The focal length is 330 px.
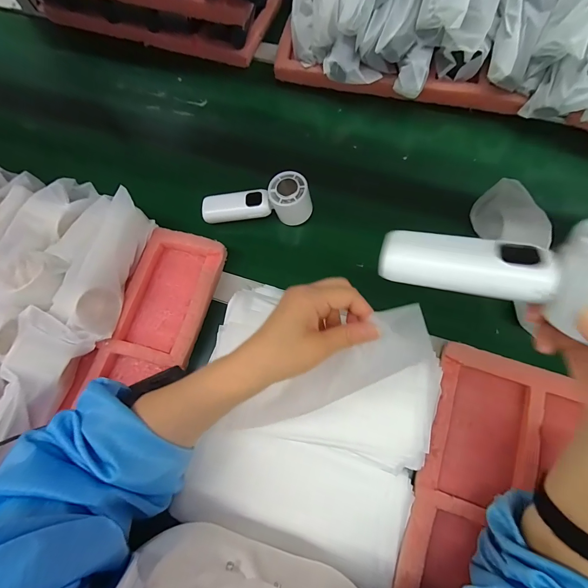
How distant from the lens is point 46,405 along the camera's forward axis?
1.188 ft

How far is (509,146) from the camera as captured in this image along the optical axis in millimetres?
589

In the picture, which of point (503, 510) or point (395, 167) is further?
point (395, 167)

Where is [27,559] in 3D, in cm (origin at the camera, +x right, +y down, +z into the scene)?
(-15.1, 15.0, 18.8)

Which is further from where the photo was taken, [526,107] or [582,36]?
[526,107]

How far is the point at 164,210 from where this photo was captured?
100.6cm

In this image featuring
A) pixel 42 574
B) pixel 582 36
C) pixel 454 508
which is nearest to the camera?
pixel 42 574

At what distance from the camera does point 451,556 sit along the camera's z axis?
0.330m

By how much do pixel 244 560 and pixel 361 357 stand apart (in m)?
0.189

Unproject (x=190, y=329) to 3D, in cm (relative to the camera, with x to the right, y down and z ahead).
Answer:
(-12.7, 4.3, 40.5)

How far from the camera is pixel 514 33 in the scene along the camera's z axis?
46.8 cm

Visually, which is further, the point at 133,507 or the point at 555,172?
the point at 555,172

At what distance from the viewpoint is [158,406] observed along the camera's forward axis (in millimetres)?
296

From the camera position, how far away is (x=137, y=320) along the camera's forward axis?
428mm

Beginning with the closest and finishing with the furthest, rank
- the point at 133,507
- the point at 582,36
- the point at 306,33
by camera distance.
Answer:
the point at 133,507, the point at 582,36, the point at 306,33

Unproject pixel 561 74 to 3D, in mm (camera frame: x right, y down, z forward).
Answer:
(383, -314, 460)

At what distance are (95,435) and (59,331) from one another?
156mm

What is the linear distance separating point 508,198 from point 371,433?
34.8cm

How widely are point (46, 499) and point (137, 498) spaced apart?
0.236ft

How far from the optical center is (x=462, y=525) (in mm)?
337

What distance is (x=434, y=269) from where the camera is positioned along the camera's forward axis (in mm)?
205

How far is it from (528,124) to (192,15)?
1.961 ft

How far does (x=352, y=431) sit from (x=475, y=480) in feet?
0.472
